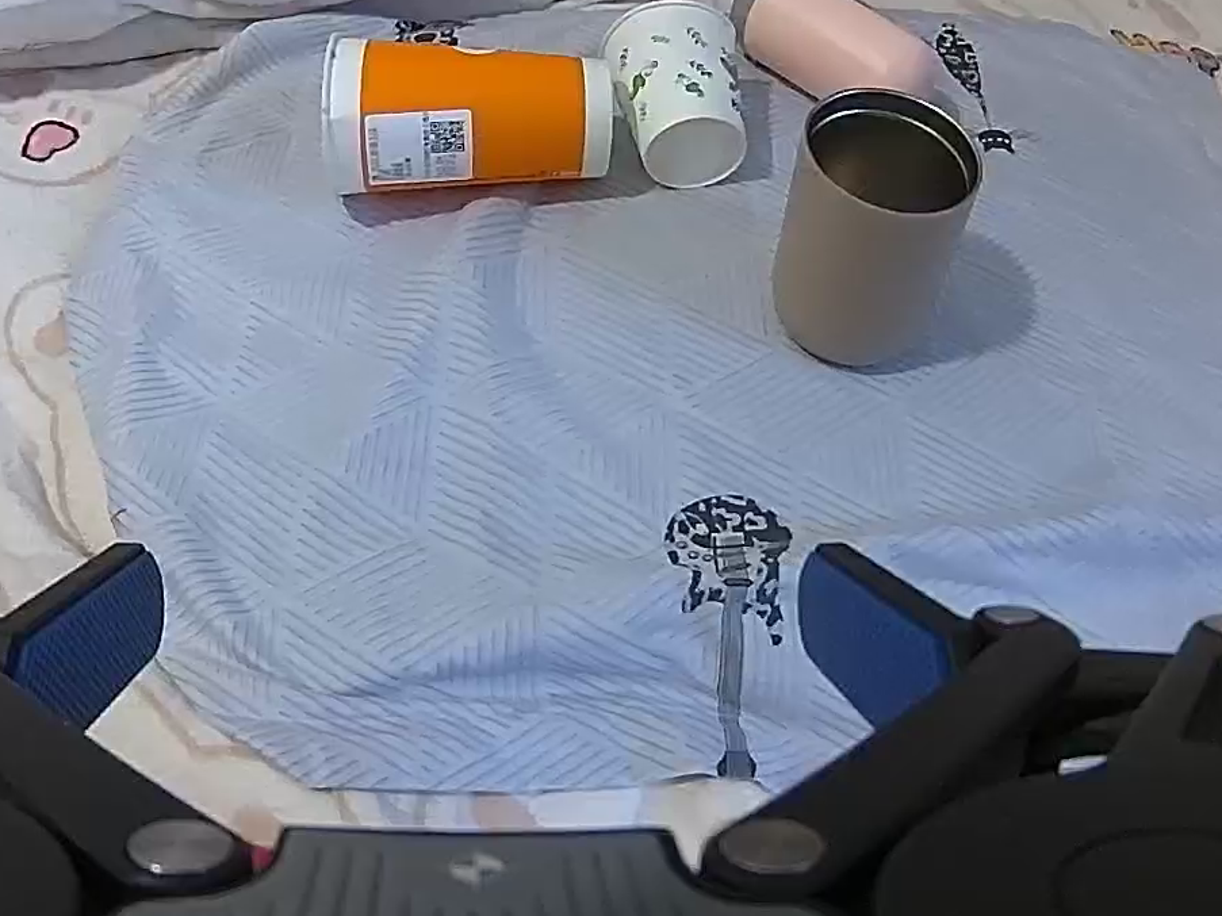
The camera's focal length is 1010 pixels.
* **the orange canister located at [408, 115] z distance from camera:** 0.46 m
* **the grey metal cup located at [889, 169] z distance from camera:** 0.40 m
* **the pink bottle located at [813, 35] z distance from camera:** 0.51 m
* **the white paper cup located at [671, 54] z distance from camera:** 0.49 m
* **breadth of the white paper cup located at [671, 54]:** 0.06 m
* **max dimension of the orange canister located at [408, 115]:** 0.14 m
* **estimated width of the orange canister located at [408, 115]:** 0.07 m
